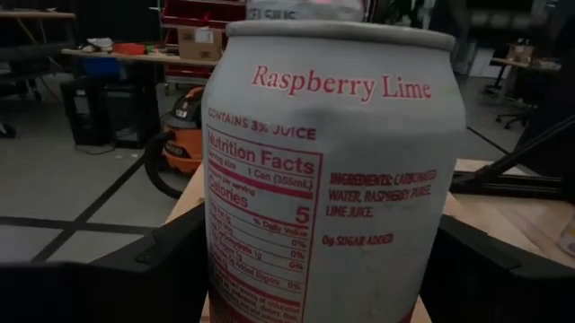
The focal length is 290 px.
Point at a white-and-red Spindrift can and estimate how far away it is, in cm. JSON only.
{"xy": [334, 116], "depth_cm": 4.8}
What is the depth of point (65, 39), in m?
3.048
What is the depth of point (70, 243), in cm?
148.7
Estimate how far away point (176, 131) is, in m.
2.008
